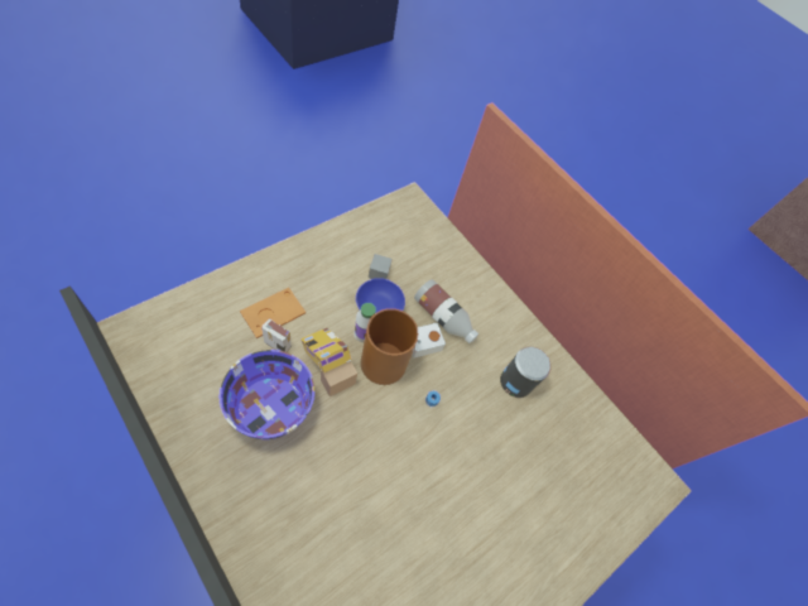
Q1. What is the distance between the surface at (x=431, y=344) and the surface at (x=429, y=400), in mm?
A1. 124 millimeters

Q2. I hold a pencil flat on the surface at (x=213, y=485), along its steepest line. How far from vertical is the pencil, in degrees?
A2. 90 deg

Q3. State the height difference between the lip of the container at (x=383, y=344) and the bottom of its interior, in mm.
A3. 146 millimeters

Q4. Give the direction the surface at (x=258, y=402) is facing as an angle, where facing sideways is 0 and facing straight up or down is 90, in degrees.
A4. 90 deg

